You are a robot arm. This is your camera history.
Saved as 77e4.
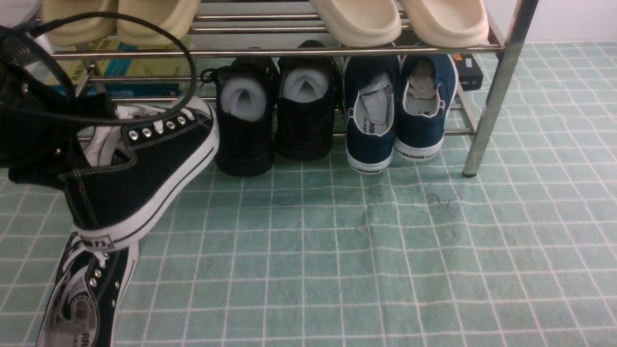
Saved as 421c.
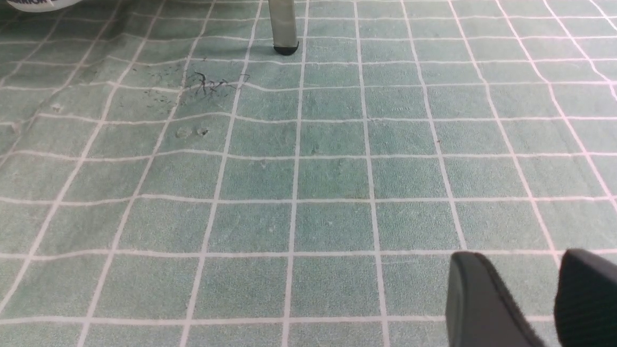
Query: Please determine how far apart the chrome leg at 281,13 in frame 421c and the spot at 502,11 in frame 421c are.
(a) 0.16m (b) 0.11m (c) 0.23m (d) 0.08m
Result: (c)
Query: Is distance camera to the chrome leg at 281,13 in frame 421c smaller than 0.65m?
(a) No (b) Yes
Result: (b)
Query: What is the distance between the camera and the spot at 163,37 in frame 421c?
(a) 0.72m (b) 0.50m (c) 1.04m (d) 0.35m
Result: (b)
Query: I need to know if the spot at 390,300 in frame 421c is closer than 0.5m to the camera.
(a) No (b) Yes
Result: (b)
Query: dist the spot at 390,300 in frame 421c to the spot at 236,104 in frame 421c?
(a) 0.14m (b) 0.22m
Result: (b)
